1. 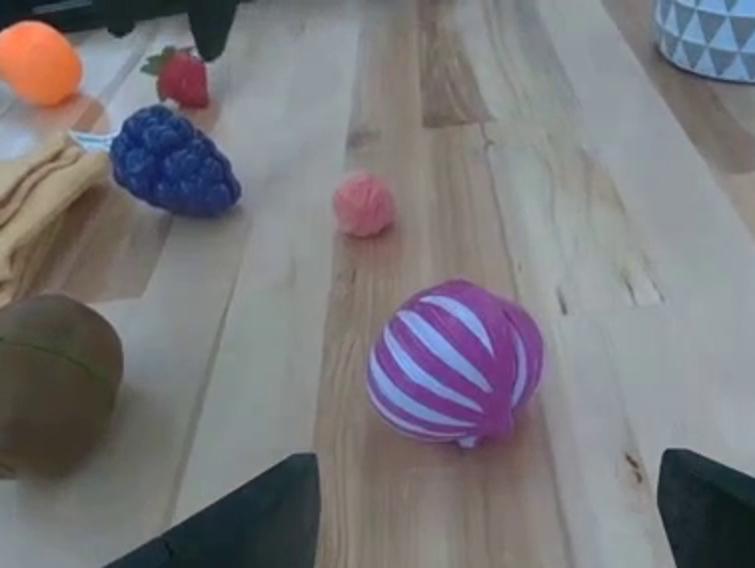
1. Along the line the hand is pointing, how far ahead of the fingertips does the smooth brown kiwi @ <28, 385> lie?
Approx. 0.091 metres.
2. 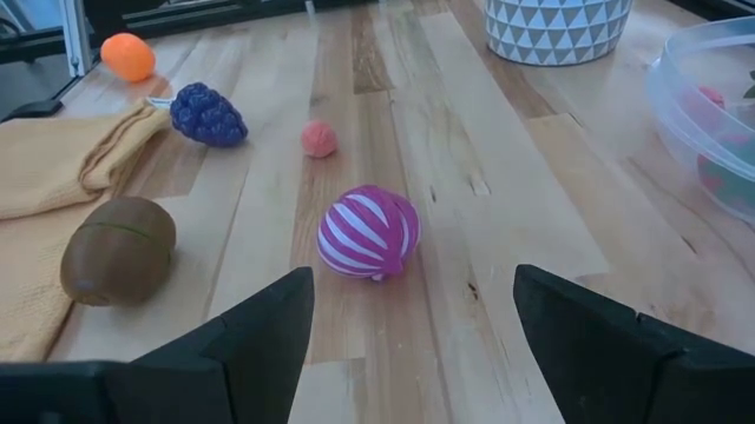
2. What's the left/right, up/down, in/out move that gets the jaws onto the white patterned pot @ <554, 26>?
You'd move 0.140 metres right, 0.093 metres up and 0.267 metres forward.
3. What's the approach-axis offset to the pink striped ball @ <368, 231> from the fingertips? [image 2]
That'd be 0.074 metres.
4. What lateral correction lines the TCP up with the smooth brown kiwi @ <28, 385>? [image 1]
Roughly 0.136 metres left for the smooth brown kiwi @ <28, 385>.
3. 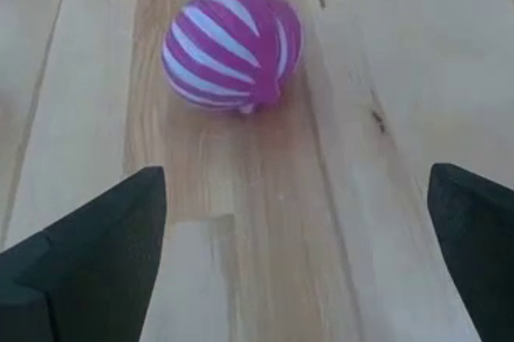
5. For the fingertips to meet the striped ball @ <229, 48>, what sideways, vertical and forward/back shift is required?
0.018 metres left, 0.011 metres up and 0.073 metres forward, gripper frame.
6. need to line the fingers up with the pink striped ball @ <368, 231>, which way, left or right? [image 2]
Easy: left.
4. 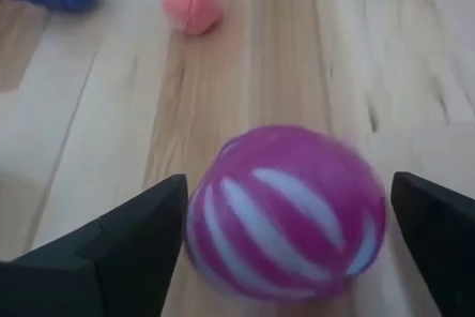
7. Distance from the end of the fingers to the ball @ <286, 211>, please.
About 0.028 metres from the ball @ <286, 211>.
